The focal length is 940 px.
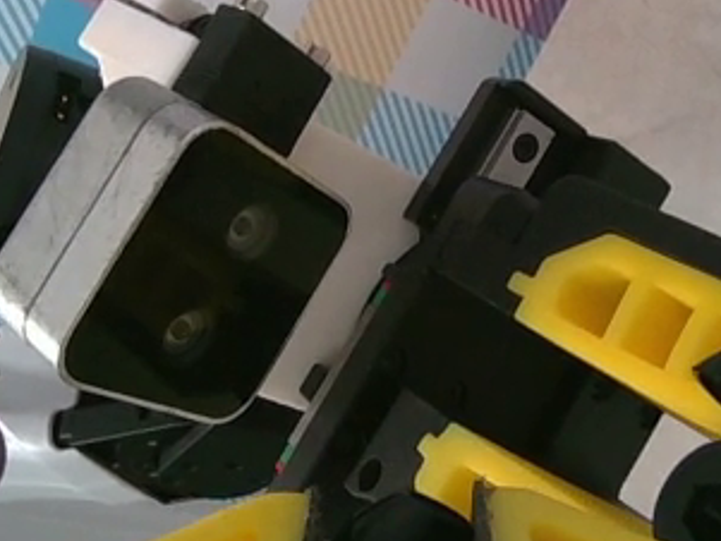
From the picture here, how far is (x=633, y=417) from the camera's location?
193 millimetres

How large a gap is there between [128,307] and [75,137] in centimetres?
2.6

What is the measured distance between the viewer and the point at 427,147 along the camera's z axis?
0.786 metres

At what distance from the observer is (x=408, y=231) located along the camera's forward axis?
0.184m

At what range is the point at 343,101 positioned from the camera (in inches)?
29.27

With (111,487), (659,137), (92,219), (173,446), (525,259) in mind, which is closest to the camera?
(92,219)

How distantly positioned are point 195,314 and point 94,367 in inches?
0.64

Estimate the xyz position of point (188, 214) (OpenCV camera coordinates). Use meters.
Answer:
(-0.024, -0.008, 0.131)

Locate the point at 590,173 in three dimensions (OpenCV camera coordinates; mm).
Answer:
(45, -19, 181)

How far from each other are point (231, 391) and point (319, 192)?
3.4 cm

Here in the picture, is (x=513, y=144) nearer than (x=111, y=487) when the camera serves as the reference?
Yes

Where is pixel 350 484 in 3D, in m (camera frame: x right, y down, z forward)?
(-0.002, 0.037, 0.168)

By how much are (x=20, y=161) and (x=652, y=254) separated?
0.155 m

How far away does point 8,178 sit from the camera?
0.228 meters

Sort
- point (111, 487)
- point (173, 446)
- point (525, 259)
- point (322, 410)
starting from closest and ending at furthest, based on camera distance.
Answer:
point (525, 259)
point (322, 410)
point (173, 446)
point (111, 487)

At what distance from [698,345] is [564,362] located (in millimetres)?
51

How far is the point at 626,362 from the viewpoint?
0.451 ft

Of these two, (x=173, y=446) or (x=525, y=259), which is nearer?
(x=525, y=259)

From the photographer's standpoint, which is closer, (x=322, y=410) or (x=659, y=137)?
(x=322, y=410)

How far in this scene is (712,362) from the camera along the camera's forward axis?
0.114 meters

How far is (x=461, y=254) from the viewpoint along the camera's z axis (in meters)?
0.160

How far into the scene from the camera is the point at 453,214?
0.168m

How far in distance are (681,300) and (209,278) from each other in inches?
2.70
